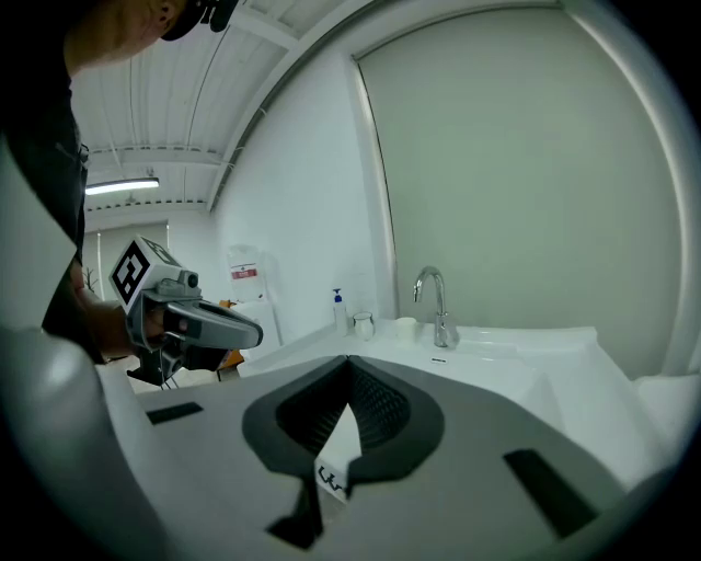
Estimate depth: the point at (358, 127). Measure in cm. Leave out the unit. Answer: 63.3
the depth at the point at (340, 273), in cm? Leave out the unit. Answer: 78.4
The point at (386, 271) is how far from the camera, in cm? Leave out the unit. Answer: 74.7
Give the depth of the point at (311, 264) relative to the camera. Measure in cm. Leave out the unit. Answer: 91.0
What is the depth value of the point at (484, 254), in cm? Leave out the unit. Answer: 53.4
